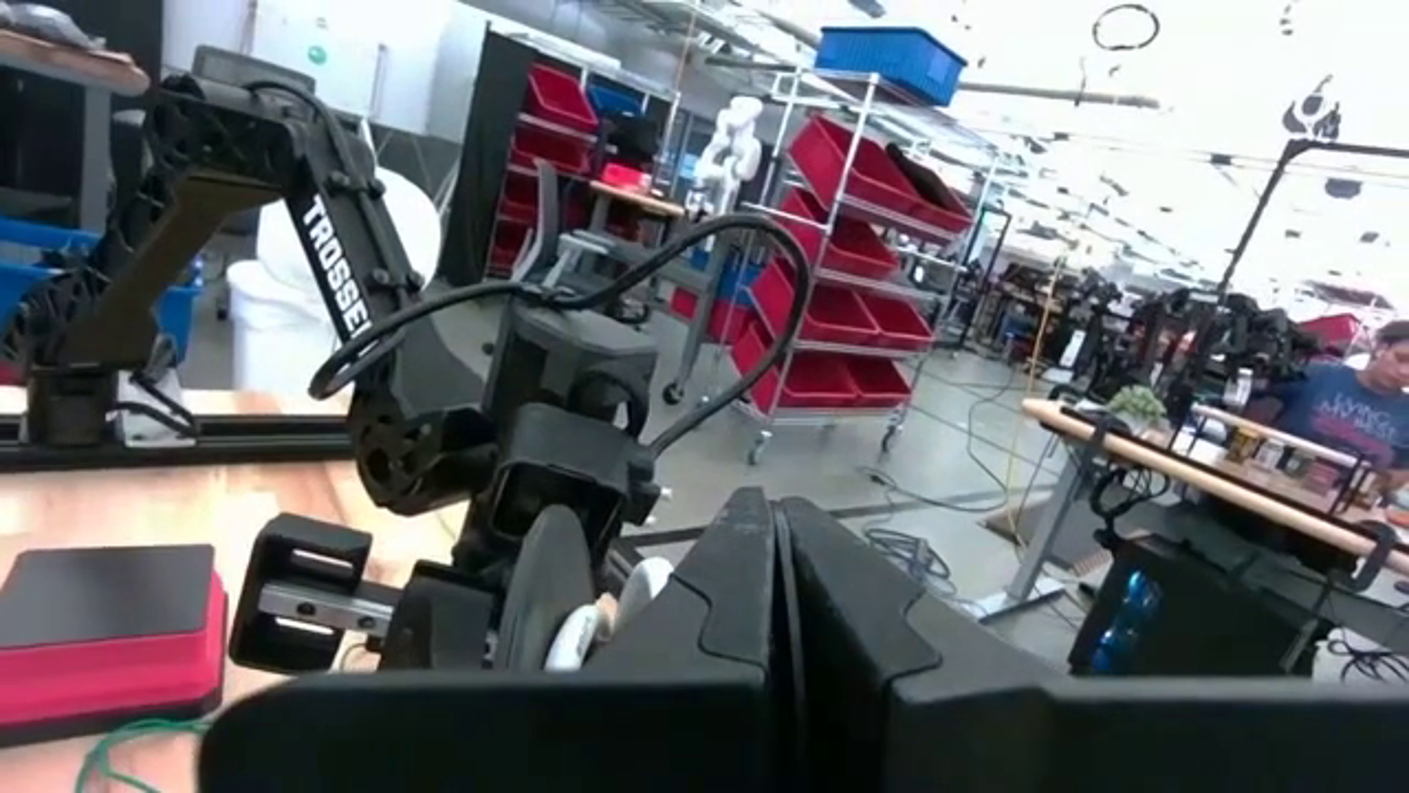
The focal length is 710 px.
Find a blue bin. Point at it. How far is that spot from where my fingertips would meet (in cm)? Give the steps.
Where the fingertips would meet: pixel (776, 522), depth ≈ 10.9 cm
Blue bin: pixel (890, 53), depth ≈ 288.9 cm
Ahead = object depth − fingertip depth = 288.9 − 10.9 = 278.0 cm
Right of the fingertips ≈ 73.7 cm
Down from the fingertips ≈ -143.5 cm
Distance = √(ahead² + right² + down²) = √(278.0² + 73.7² + (-143.5)²) = 321.4 cm
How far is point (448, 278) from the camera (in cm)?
466.6
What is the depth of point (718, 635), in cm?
6.3
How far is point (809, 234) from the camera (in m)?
3.078
